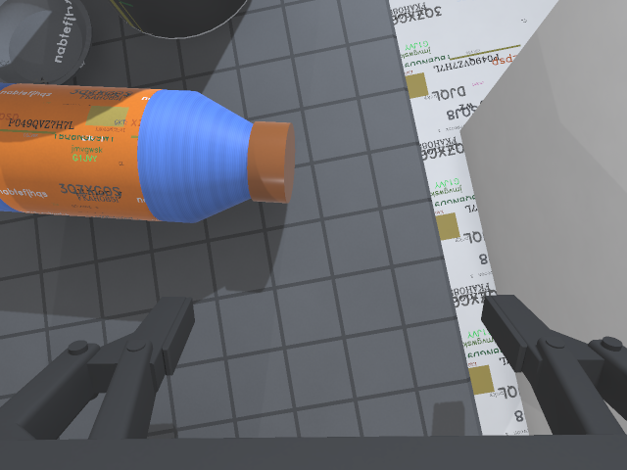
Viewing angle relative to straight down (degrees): 8
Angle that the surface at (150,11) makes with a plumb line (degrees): 0
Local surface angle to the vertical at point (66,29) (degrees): 90
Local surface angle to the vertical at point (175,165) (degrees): 58
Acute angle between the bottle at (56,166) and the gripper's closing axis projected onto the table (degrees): 4
